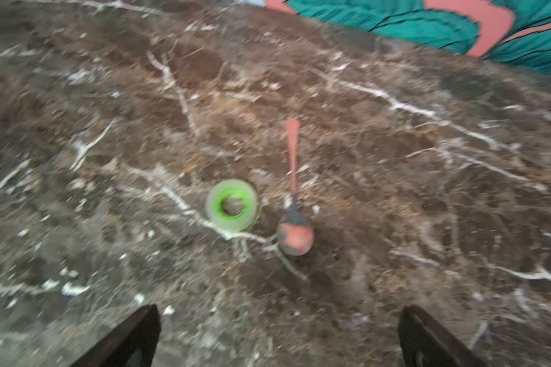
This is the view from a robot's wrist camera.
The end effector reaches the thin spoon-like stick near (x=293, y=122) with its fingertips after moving 2 centimeters to the right, 1 centimeter up and 25 centimeters forward.
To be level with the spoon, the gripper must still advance 12 centimeters.
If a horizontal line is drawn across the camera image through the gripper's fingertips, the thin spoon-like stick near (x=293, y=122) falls above it.
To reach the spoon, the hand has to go right.
